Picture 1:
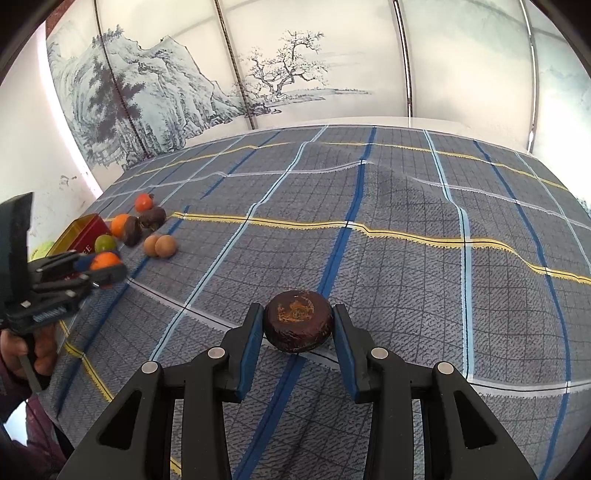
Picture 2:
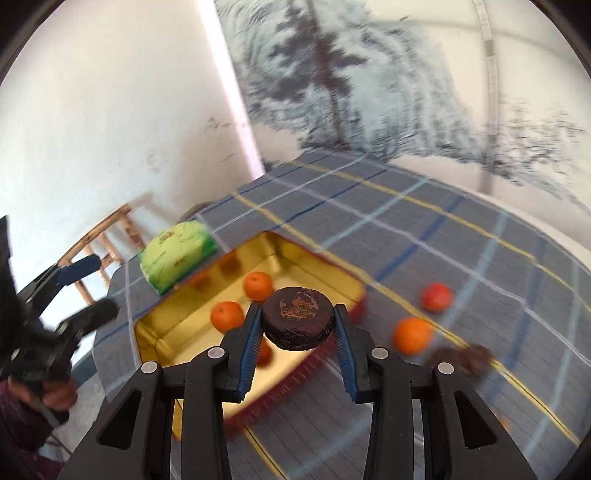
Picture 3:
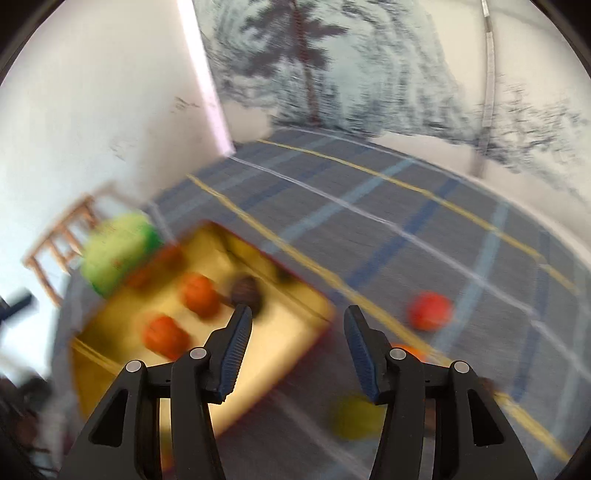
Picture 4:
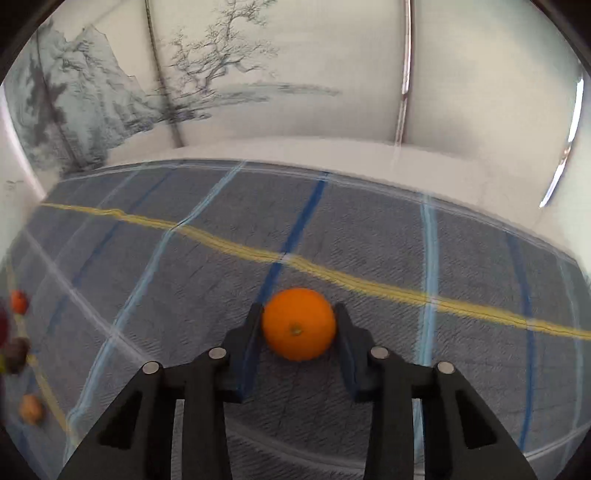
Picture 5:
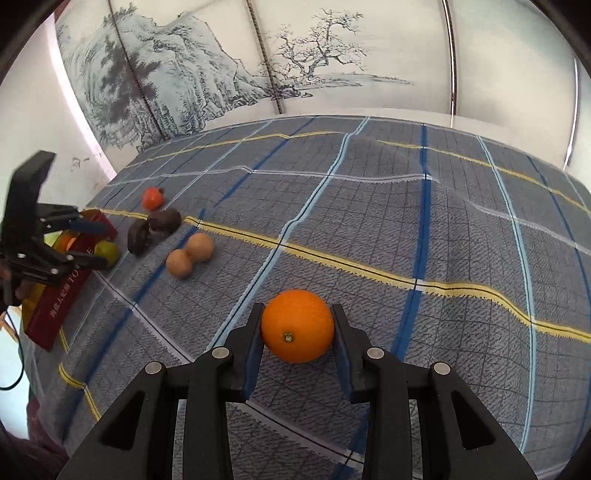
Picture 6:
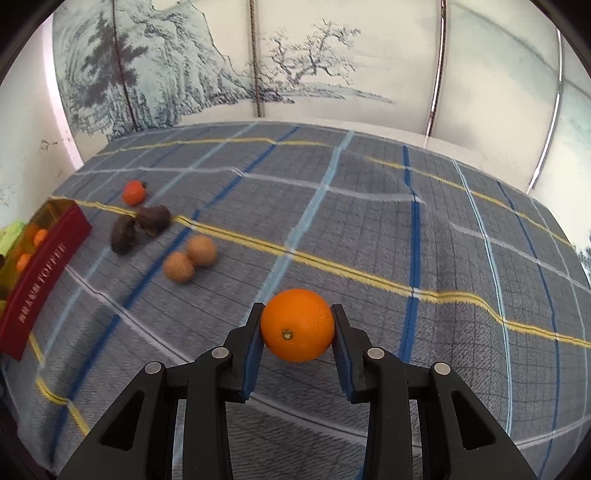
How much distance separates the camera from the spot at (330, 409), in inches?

4.1 in

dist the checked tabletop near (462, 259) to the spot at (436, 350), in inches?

3.6 in

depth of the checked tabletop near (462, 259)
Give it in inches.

6.5 in

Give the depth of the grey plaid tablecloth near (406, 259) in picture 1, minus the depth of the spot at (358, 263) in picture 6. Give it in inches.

-0.9 in

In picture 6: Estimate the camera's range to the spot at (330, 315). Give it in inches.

3.9 in

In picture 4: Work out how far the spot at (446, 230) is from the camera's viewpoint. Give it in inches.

6.5 in

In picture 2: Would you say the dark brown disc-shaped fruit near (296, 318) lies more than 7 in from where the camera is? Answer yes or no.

No

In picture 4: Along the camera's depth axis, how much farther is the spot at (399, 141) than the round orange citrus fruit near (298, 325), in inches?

10.5 in

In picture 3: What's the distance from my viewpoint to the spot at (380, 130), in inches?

20.8 in

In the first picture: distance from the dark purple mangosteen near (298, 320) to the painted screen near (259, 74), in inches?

27.9 in

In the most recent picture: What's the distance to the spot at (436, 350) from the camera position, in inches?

4.8 in

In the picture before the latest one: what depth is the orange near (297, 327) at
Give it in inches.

3.6 in

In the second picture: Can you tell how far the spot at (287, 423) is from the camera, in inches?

6.6 in

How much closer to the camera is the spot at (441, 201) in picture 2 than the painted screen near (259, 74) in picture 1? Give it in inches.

5.8 in

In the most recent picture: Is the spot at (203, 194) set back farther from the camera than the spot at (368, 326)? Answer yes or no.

Yes

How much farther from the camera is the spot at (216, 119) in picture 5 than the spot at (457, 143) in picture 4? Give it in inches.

12.6 in

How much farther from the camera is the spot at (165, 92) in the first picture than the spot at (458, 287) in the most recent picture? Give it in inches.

16.1 in

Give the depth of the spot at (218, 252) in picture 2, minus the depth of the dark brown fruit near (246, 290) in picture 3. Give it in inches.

7.6 in

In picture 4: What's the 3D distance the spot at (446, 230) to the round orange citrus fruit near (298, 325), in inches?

6.2 in

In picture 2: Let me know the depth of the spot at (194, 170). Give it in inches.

37.6 in

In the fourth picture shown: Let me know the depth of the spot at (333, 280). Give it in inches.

5.7 in

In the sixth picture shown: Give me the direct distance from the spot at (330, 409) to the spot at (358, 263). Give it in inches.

4.4 in

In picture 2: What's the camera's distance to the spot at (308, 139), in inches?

31.4 in

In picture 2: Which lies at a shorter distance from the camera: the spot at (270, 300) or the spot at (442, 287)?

The spot at (270, 300)

